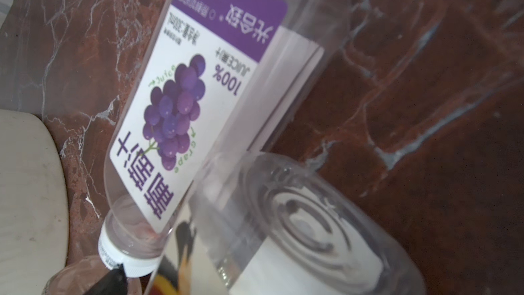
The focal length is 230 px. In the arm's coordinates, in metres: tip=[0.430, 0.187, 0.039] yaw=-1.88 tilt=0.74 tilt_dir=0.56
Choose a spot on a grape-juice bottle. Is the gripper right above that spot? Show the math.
Grape-juice bottle: at (252, 27)
Where the gripper would land: (261, 252)
Gap right in the image ≈ 0.016 m (measured parallel to the ground, though from here the point appears left of the landing spot)
Gap up in the image ≈ 0.090 m
Image right, in the arm's axes = (cos(yaw), sin(yaw)) = (cos(-1.88), sin(-1.88)) = (-0.304, -0.953)
Image up, in the arm's axes = (-sin(yaw), cos(yaw)) = (0.953, -0.304)
Move = gap right × image right + gap up × image up = 0.016 × (-0.304, -0.953) + 0.090 × (0.953, -0.304) = (0.081, -0.043) m
Target = tip + move = (0.430, 0.187) + (0.081, -0.043) = (0.511, 0.144) m
Length of the move = √(0.081² + (-0.043)²) = 0.092 m
Lined up (within 0.02 m)? 0.092 ≥ 0.02, so no
